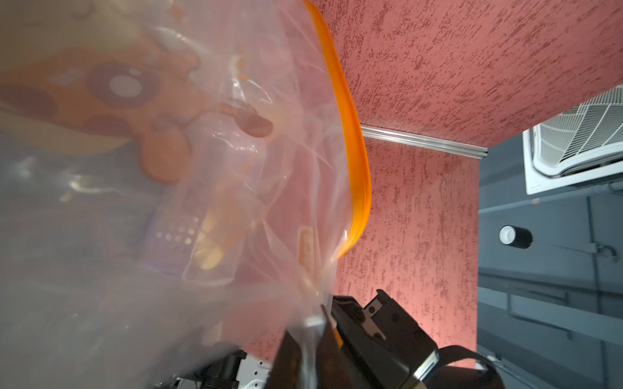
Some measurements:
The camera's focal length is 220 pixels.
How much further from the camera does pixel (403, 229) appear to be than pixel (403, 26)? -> Approximately 15.0 inches
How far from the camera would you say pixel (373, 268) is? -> Approximately 33.5 inches
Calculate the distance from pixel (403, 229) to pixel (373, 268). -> Approximately 7.6 inches
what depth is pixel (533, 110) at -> Approximately 26.3 inches
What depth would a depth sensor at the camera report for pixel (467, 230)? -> Approximately 35.2 inches
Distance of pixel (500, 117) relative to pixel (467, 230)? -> Approximately 16.2 inches
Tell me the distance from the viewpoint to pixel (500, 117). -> Approximately 28.6 inches
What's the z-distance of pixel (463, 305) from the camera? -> Approximately 32.9 inches
